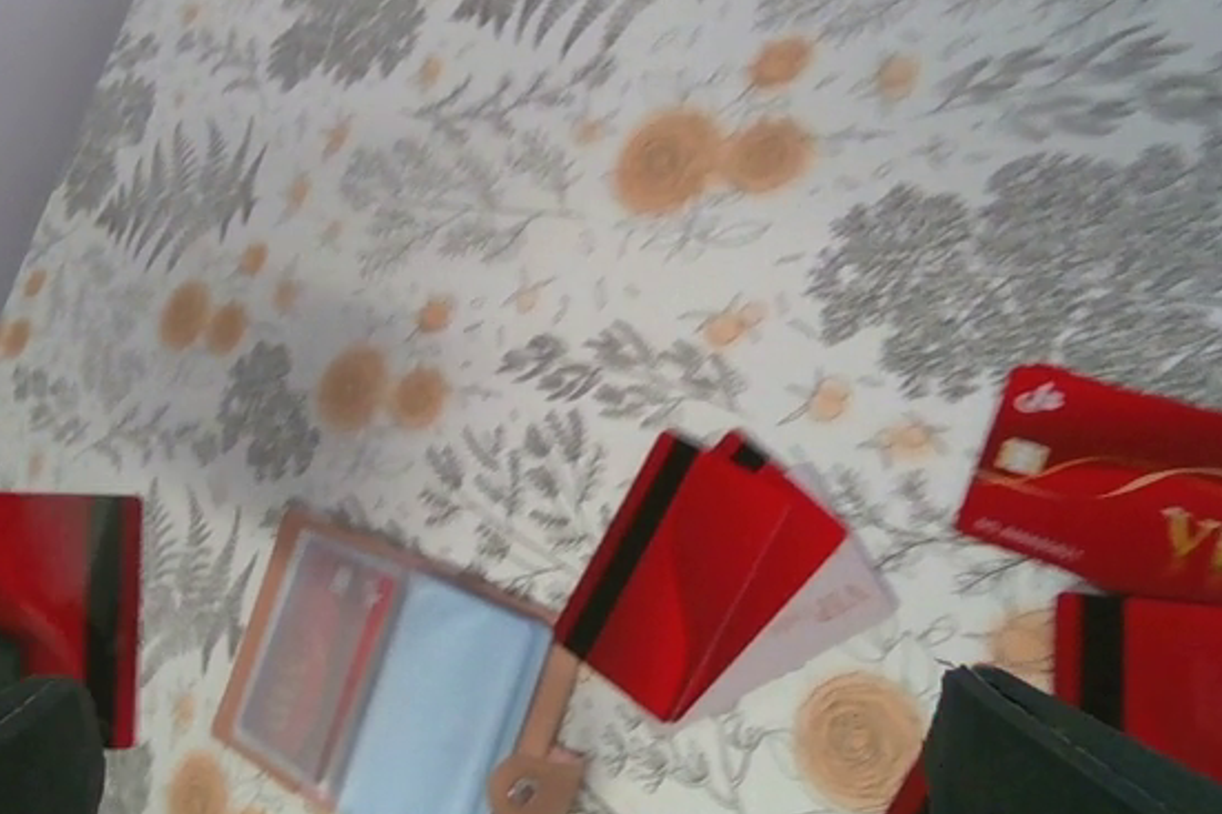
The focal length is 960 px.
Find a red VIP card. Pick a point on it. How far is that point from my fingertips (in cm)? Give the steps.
Where the fingertips would meet: pixel (522, 724), depth ~ 9.5 cm
Red VIP card: pixel (1194, 504), depth ~ 24.7 cm
Ahead = object depth - fingertip depth = 24.7 - 9.5 = 15.2 cm
Right of the fingertips ~ 18.0 cm
Down from the fingertips ~ -0.3 cm
Distance = sqrt(ahead**2 + right**2 + down**2) = sqrt(15.2**2 + 18.0**2 + (-0.3)**2) = 23.6 cm
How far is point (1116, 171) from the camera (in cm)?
28.2
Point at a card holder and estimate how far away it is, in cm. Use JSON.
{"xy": [398, 693], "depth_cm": 36.0}
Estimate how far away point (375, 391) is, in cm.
43.0
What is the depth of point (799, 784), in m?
0.284
